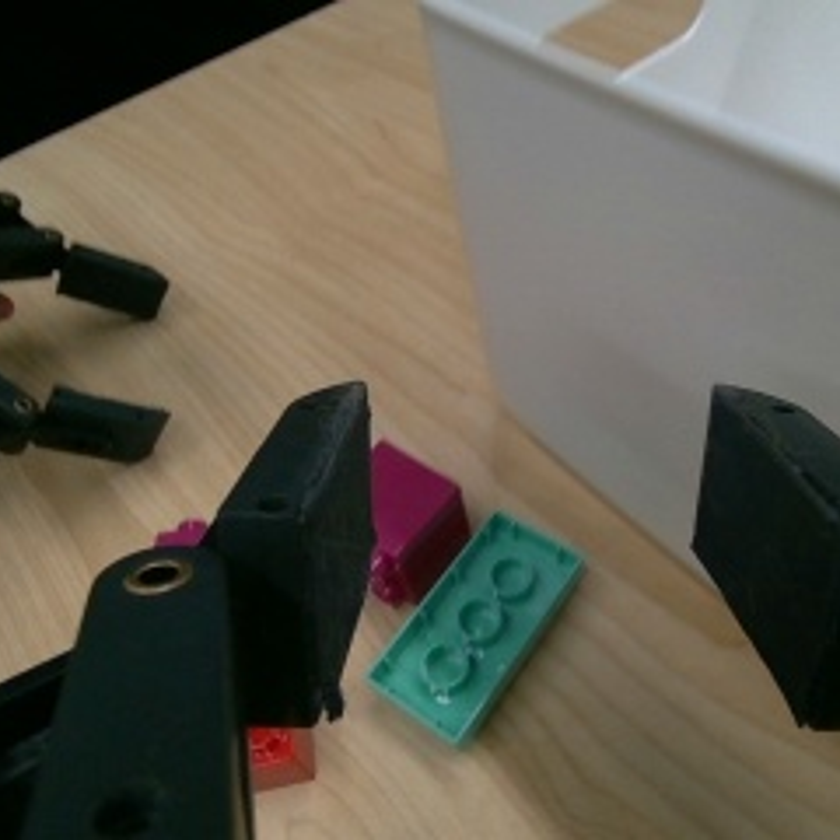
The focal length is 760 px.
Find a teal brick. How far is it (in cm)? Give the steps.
Pixel: (456, 652)
Opposite edges: (414, 713), (543, 534)
Apparent size = √((543 − 414)² + (713 − 534)²) = 221 px
Actual size ≈ 6.3 cm
Depth = focal length × actual size / apparent size = 760 × 6.3 / 221 = 21.7 cm
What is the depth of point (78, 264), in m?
0.307
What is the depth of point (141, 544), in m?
0.258
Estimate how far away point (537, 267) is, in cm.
18.2
